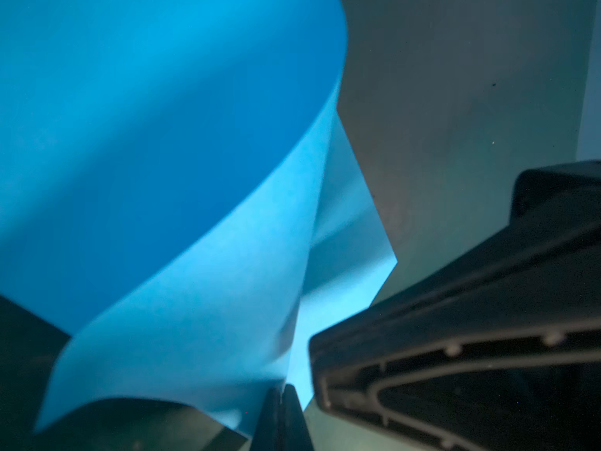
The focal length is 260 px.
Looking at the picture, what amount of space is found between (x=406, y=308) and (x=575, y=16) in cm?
38.9

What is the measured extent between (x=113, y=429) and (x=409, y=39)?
0.166 metres

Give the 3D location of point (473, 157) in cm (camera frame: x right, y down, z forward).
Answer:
(11.1, -4.1, 17.9)

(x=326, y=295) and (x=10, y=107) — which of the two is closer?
(x=10, y=107)

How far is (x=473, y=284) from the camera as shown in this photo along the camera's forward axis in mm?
62

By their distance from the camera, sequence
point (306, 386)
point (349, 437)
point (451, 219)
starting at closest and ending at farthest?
point (306, 386)
point (349, 437)
point (451, 219)

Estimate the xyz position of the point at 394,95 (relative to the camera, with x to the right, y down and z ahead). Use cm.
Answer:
(4.0, -5.2, 11.8)

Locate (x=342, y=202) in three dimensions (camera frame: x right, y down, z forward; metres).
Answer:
(0.016, -0.008, 0.104)

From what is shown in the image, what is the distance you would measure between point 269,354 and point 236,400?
1.7 cm

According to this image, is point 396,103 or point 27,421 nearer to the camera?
point 27,421

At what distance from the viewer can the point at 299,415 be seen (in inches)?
2.90

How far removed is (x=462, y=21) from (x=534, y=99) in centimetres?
15.0

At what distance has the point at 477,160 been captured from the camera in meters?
0.184

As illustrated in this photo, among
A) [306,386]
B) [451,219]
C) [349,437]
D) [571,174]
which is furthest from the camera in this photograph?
[451,219]

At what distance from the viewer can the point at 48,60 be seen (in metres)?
0.045

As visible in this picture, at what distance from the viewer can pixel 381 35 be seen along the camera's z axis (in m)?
0.108

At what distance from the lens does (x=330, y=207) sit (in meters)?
0.100

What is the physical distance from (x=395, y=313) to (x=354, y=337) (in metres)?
0.012

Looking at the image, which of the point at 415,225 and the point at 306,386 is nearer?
the point at 306,386

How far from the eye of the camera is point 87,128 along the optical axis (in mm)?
50

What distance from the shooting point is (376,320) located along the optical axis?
68 millimetres

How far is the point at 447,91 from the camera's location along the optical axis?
14.7 cm

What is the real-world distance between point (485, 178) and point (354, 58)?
0.150m
